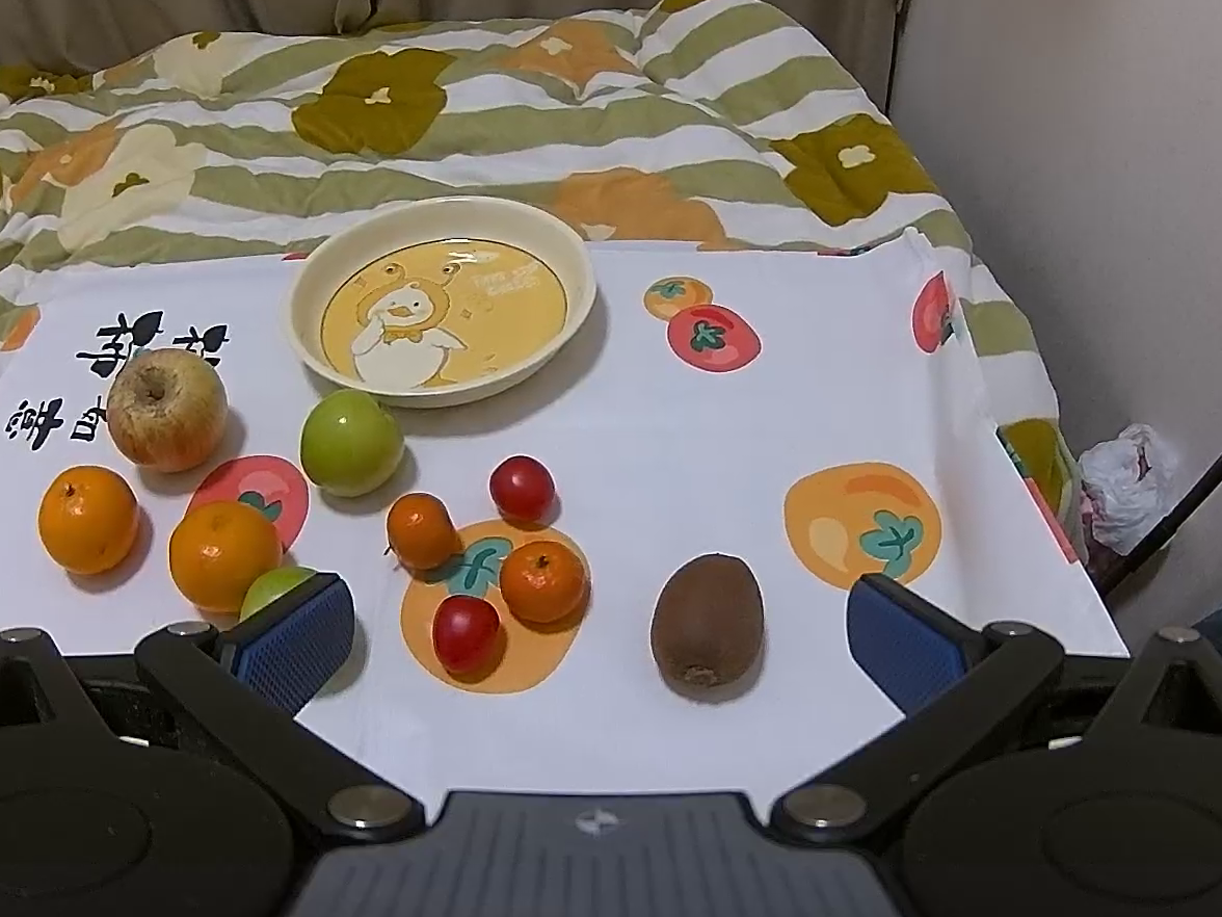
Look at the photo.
From this camera angle, which side of the apple at x=167, y=411 should you avoid searching to find the green fruit at x=351, y=445: right or left?
1. left 2. right
1
Between the claim that the green fruit at x=351, y=445 is further left than the apple at x=167, y=411 and the claim that the apple at x=167, y=411 is further left than the green fruit at x=351, y=445, which is mistaken, the second claim or the first claim?
1. the first claim 2. the second claim
1
